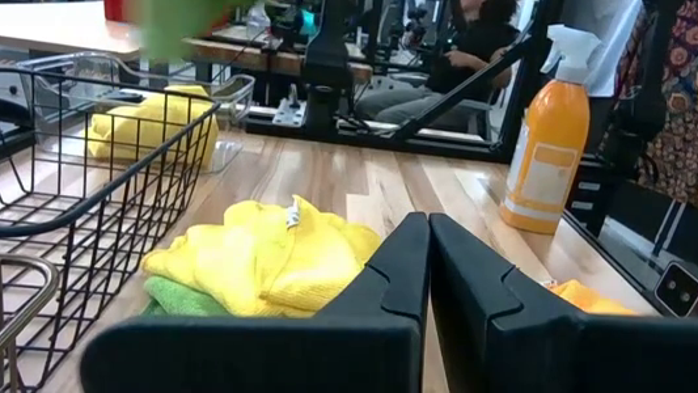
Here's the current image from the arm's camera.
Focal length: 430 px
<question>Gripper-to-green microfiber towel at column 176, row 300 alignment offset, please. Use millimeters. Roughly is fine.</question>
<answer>161 mm left, 136 mm down.</answer>
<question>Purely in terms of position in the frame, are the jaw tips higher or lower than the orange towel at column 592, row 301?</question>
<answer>Higher.</answer>
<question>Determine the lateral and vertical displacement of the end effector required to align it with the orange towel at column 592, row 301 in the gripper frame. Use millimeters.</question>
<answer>162 mm right, 185 mm down.</answer>
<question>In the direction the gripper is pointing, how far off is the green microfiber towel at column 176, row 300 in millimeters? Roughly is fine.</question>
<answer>About 144 mm.</answer>
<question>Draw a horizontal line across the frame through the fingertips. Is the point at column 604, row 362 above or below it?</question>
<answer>Below.</answer>
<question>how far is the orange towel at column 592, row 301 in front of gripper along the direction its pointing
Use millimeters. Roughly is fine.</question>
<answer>About 206 mm.</answer>
